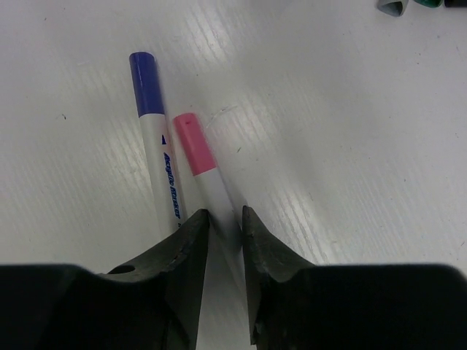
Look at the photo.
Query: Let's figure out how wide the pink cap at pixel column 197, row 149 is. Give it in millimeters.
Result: approx. 12 mm
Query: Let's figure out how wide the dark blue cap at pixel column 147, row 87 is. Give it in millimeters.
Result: approx. 12 mm
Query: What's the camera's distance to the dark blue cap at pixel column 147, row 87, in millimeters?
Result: approx. 137 mm
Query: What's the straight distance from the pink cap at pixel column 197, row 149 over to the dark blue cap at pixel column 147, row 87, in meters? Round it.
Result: approx. 0.04 m
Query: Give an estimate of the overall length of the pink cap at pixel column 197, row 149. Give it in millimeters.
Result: approx. 30 mm
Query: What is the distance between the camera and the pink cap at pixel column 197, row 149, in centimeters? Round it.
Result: approx. 14 cm
